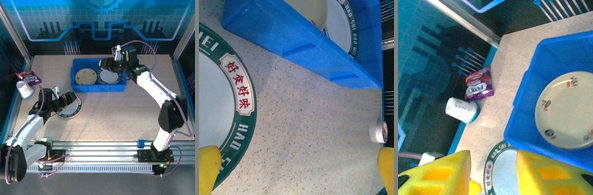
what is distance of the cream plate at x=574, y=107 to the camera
roughly 31.6 centimetres
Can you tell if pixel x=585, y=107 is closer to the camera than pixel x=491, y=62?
yes
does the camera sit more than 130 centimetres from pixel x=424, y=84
no
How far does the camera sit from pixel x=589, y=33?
roughly 27.7 centimetres
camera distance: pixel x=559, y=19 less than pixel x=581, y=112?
no
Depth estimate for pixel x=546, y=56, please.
roughly 37.0 centimetres
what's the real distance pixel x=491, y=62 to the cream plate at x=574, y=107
roughly 49.6 centimetres
